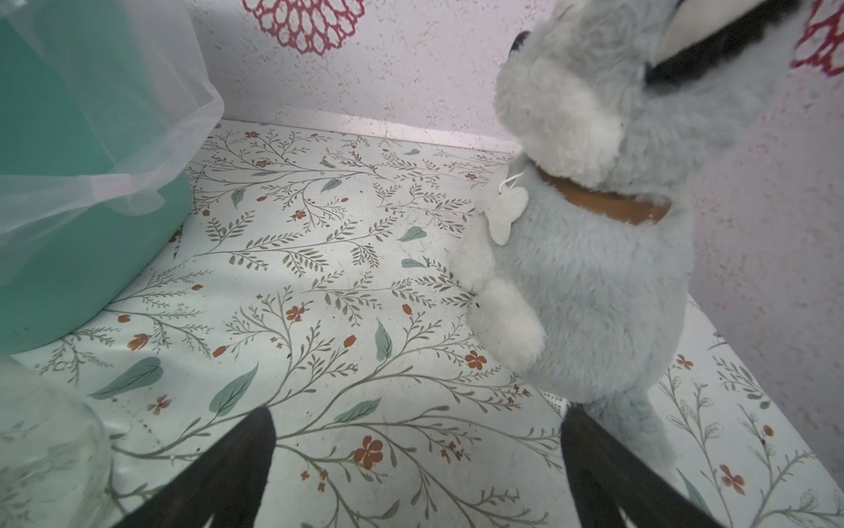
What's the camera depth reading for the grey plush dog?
about 4.3 in

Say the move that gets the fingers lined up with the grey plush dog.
right: 3.1 in, up: 3.6 in

